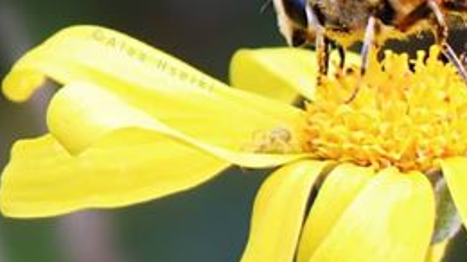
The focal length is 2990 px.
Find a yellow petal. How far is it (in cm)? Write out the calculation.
Pixel: (144, 81)
Edges: (26, 52), (295, 121)
Apparent span = sqrt((295 - 26)^2 + (121 - 52)^2) = 278 px
True span: about 1.7 cm
Depth = focal length * true span / apparent span = 2990 * 1.7 / 278 = 18.3 cm
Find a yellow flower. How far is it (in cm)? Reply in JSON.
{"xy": [349, 178], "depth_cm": 17.0}
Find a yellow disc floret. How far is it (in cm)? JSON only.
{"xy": [401, 115], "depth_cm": 17.8}
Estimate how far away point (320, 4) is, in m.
0.19
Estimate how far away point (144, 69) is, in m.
0.18
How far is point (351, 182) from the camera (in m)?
0.17
